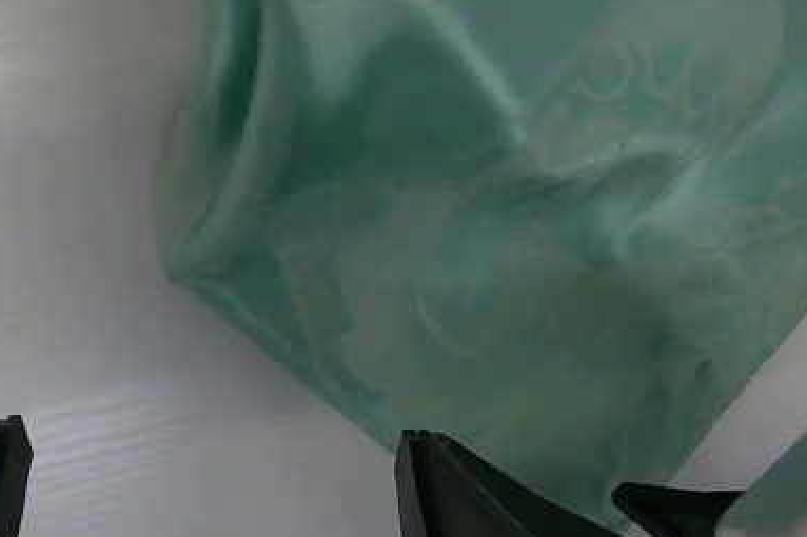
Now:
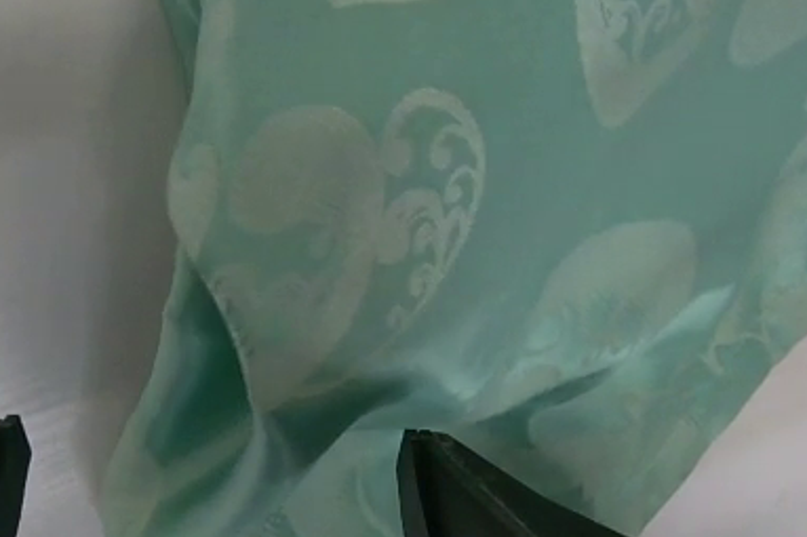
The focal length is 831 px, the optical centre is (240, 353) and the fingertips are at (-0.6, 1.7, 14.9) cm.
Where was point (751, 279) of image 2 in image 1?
out of view
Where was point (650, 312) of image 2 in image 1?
[735, 74]
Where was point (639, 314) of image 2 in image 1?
[721, 72]
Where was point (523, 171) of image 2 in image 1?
out of view
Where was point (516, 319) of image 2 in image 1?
[564, 39]
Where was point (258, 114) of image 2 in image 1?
out of view
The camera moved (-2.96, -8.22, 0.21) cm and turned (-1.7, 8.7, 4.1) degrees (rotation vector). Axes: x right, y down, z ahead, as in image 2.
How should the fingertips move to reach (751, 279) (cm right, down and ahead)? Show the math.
In image 1: out of view, so can't triangulate
Depth by eye ≈ 30.4 cm
Right of the camera ≈ 18.9 cm
Down from the camera ≈ -2.7 cm
From the fingertips = (right, down, depth) − fingertips = (18.9, -2.7, 30.4) − (-0.6, 1.7, 14.9) = (19.5, -4.4, 15.5) cm
If I closed now, would that point be between the fingertips? no
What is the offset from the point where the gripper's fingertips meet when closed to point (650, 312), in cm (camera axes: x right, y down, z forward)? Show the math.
In image 1: (735, 74)
Lens distortion: small
With the camera's turn undone = (735, 74) rotated by (1.7, -8.7, -4.1) degrees = (561, 39)
Disparity in y = 39 − 312 = -273 px
Pixels from centre = 39 − 353 = -314 px
Depth = (focal length × move down − pixels from centre × move ahead) ÷ disparity = (831 × (-8.22) − (-314) × 0.21) ÷ (-273) = (-6830.82 − (-65.94)) ÷ (-273) = -6764.88 ÷ (-273) = 24.8 cm
Right of the camera = (x − centre x) × depth ÷ focal length = (650 − 240) × 24.8 ÷ 831 = 12.2 cm
Down from the camera = (y − centre y) × depth ÷ focal length = (312 − 353) × 24.8 ÷ 831 = -1.2 cm
From the fingertips = (right, down, depth) − fingertips = (12.2, -1.2, 24.8) − (-0.6, 1.7, 14.9) = (12.8, -2.9, 9.9) cm
If I closed now, would that point be between the fingertips? no
